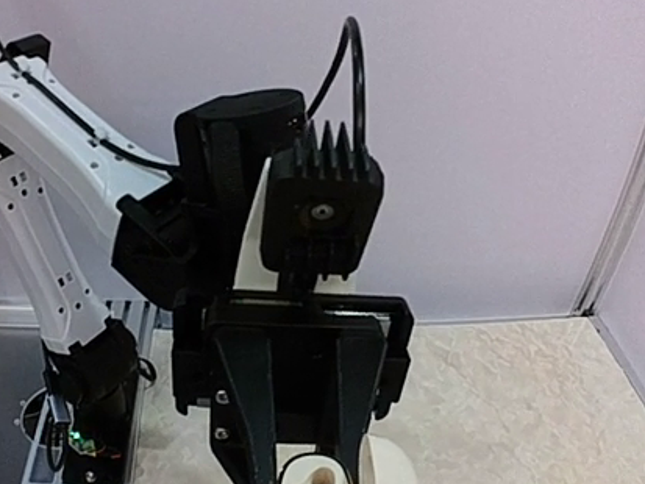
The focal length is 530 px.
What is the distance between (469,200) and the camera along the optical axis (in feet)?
2.399

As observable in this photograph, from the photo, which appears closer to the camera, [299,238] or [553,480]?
[299,238]

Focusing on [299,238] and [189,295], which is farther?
[189,295]

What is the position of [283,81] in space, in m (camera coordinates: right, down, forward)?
(-0.043, -0.186, 0.600)

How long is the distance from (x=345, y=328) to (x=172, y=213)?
15.6cm

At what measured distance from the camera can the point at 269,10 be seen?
0.552 meters

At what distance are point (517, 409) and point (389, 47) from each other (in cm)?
48.6

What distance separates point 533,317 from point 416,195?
14.00 inches

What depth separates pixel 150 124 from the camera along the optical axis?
60.2cm

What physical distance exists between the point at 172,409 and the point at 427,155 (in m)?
0.454

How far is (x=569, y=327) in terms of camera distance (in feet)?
2.649

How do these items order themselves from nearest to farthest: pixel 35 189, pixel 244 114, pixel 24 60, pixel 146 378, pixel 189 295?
pixel 189 295 < pixel 244 114 < pixel 24 60 < pixel 35 189 < pixel 146 378

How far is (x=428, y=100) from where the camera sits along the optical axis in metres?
0.641

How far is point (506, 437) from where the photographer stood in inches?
24.21

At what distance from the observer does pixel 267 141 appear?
252 mm

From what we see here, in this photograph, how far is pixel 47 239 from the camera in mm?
439

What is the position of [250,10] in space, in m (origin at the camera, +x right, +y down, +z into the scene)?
(-0.076, -0.257, 0.549)

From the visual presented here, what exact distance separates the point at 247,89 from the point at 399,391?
456 mm

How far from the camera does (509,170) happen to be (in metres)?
0.715

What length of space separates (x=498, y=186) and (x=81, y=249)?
1.925ft

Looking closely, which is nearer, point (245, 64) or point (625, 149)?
point (245, 64)

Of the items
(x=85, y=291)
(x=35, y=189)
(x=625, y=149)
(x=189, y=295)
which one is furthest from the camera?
(x=625, y=149)

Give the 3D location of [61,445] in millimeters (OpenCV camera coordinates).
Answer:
(-292, 230, 520)
